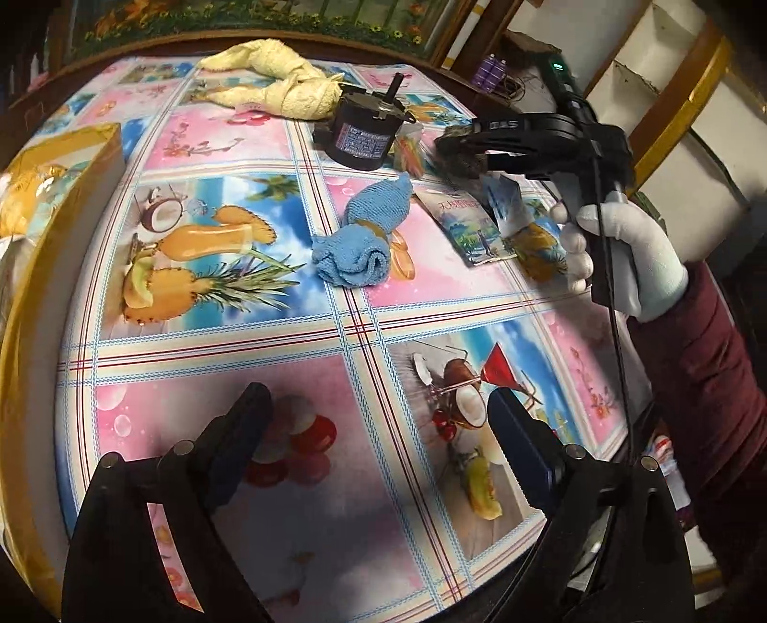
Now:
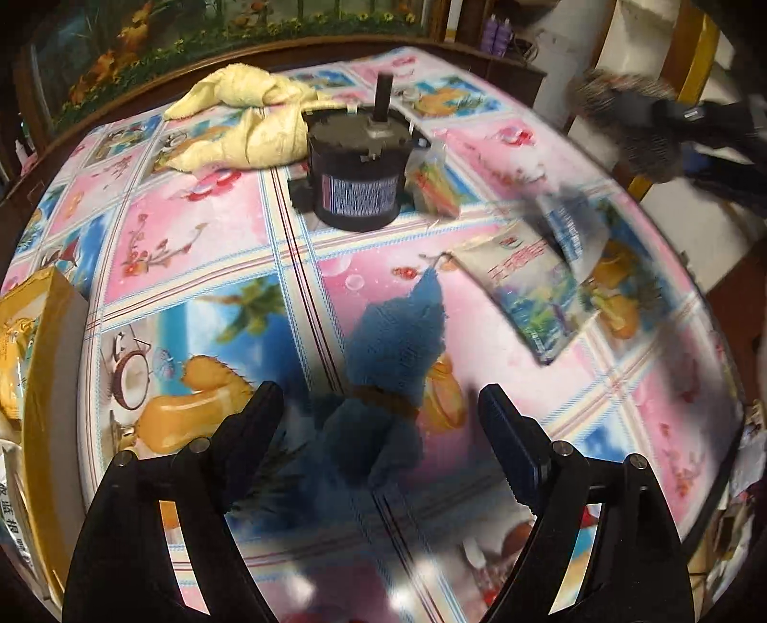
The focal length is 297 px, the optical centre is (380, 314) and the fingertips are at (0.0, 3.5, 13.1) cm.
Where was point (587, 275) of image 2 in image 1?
[510, 235]
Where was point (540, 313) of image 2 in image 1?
[470, 234]
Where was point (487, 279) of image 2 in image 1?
[436, 208]
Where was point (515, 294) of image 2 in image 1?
[454, 219]
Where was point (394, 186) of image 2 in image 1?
[386, 142]
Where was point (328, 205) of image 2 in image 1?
[340, 144]
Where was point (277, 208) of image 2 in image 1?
[298, 142]
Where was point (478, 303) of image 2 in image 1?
[428, 223]
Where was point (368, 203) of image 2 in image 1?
[367, 148]
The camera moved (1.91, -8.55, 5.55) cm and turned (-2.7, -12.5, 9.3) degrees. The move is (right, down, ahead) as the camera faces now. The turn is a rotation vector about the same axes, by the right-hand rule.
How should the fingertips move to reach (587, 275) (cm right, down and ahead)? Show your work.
In image 1: (510, 235)
Lens distortion: too large to triangulate
Depth ≈ 17.4 cm
Right of the camera ≈ 14.9 cm
Down from the camera ≈ -2.8 cm
Offset = (right, down, depth) - fingertips = (14.9, -2.8, 17.4) - (0.0, 3.5, 13.1) = (14.9, -6.3, 4.3) cm
Between the fingers? no
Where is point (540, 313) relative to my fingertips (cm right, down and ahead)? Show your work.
In image 1: (470, 234)
Lens distortion: noticeable, but triangulation still works here
Corrected for the turn = (470, 234) rotated by (2.7, 12.5, -9.3) degrees = (531, 190)
Shift in y = 190 - 313 = -123 px
Pixels from centre = 190 - 314 = -124 px
Depth = (focal length · move down - pixels from centre · move ahead) / shift = (297 · (-8.55) - (-124) · 5.55) / (-123) = (-2539.35 - (-688.2)) / (-123) = -1851.15 / (-123) = 15.1 cm
Right of the camera ≈ 9.2 cm
Down from the camera ≈ -0.1 cm
Offset = (right, down, depth) - fingertips = (9.2, -0.1, 15.1) - (0.0, 3.5, 13.1) = (9.2, -3.6, 2.0) cm
Between the fingers? no
